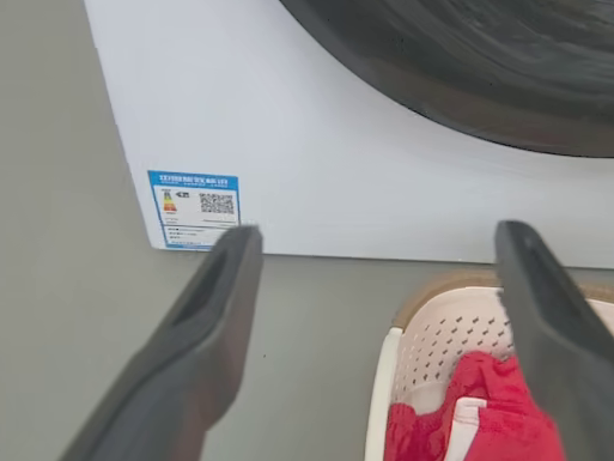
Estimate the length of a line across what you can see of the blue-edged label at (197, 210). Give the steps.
Physical size ≈ 7.6 cm
Edges: (156, 210), (238, 210)
Size in the image = 238 - 156 = 82 px
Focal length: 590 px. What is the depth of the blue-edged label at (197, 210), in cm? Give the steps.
Depth = focal length × physical size / size in the image = 590 × 7.6 / 82 = 54.7 cm
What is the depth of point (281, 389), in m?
0.52
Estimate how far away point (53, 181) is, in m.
0.63
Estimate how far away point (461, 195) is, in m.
0.50
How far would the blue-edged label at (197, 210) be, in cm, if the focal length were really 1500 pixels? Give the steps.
Depth = focal length × physical size / size in the image = 1500 × 7.6 / 82 = 139.0 cm
